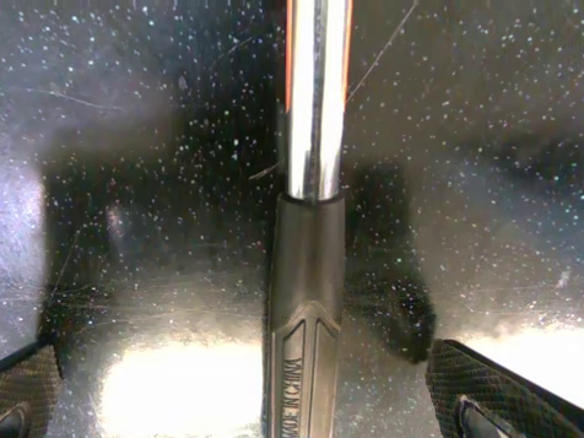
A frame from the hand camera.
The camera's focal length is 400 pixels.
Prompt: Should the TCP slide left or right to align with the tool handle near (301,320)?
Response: right

